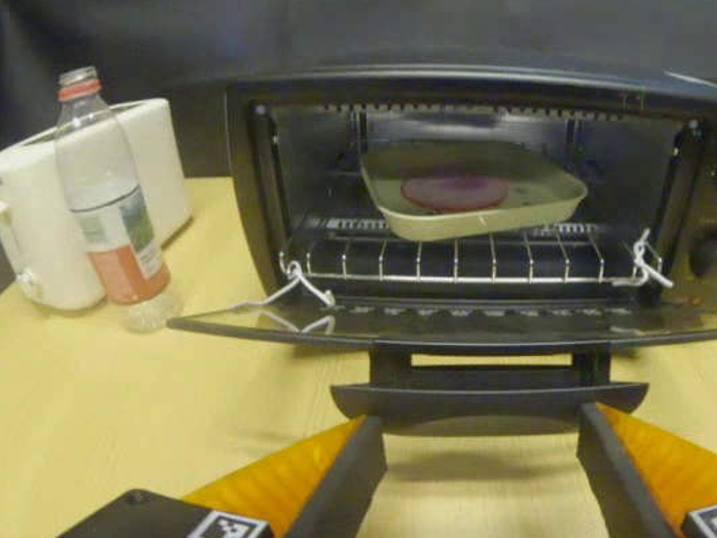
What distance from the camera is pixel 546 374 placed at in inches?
5.92

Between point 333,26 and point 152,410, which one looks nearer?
point 152,410

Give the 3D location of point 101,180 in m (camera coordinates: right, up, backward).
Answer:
(-0.203, 0.068, -0.286)

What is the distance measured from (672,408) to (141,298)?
0.391 meters

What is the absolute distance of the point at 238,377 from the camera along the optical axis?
289 mm

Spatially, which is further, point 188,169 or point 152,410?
point 188,169

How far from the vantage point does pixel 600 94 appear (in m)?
0.158

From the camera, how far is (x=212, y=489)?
10.1 cm

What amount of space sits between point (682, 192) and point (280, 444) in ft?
0.936

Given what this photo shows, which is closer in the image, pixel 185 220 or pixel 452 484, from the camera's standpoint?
pixel 452 484

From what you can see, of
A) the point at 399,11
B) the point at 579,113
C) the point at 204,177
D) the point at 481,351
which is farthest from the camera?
the point at 204,177

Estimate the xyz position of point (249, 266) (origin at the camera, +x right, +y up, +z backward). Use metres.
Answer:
(-0.106, 0.001, -0.410)

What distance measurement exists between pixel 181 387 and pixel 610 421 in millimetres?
270

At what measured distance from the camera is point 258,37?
518mm

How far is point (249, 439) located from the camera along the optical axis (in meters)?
0.242

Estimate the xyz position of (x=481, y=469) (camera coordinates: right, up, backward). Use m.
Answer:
(0.059, -0.124, -0.205)

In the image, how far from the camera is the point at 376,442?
141 millimetres

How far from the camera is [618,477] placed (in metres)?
0.087

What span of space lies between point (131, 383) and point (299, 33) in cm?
50.8

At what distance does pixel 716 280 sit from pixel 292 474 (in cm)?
27.2

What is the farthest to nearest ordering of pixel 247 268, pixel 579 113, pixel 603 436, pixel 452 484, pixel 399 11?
pixel 399 11 → pixel 247 268 → pixel 452 484 → pixel 579 113 → pixel 603 436

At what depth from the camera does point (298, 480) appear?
0.354ft

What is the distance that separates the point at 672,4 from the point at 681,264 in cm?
48.8
